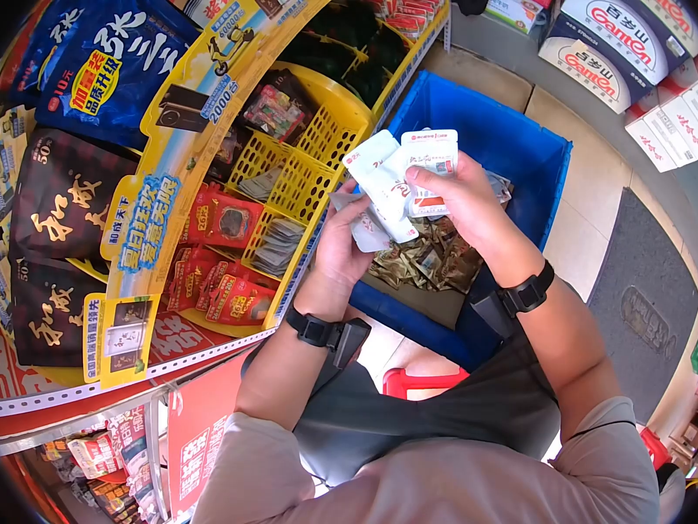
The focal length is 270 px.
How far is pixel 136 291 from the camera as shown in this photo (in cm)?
24.0

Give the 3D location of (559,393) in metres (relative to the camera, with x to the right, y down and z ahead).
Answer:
(0.283, 0.181, 0.248)

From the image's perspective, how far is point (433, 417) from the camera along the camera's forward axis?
1.187ft

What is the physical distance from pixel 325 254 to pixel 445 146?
0.667 ft

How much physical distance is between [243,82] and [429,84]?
510 mm

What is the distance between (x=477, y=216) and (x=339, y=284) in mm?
188

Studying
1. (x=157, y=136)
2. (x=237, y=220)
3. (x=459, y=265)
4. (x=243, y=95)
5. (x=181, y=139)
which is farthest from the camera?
(x=459, y=265)

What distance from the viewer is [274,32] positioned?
8.88 inches

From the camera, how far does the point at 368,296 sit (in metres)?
0.686

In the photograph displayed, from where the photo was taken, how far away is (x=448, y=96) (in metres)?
0.559

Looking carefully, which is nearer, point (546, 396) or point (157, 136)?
point (157, 136)

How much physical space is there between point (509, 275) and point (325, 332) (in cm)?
23.3

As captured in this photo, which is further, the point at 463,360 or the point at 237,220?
the point at 237,220

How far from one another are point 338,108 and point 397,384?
2.692 ft

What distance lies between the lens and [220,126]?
25.4 cm

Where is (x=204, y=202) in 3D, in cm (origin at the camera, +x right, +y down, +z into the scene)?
(-33.4, -13.5, 54.6)

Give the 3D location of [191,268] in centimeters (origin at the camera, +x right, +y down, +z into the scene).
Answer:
(-35.8, 1.6, 53.4)

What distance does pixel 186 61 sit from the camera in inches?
6.47

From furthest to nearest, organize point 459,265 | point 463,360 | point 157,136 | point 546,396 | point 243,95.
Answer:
1. point 459,265
2. point 463,360
3. point 546,396
4. point 243,95
5. point 157,136

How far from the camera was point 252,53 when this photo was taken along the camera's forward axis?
22.4 cm

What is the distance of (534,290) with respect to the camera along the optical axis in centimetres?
24.8

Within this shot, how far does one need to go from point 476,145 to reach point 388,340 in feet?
2.278

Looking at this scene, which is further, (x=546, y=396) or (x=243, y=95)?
(x=546, y=396)
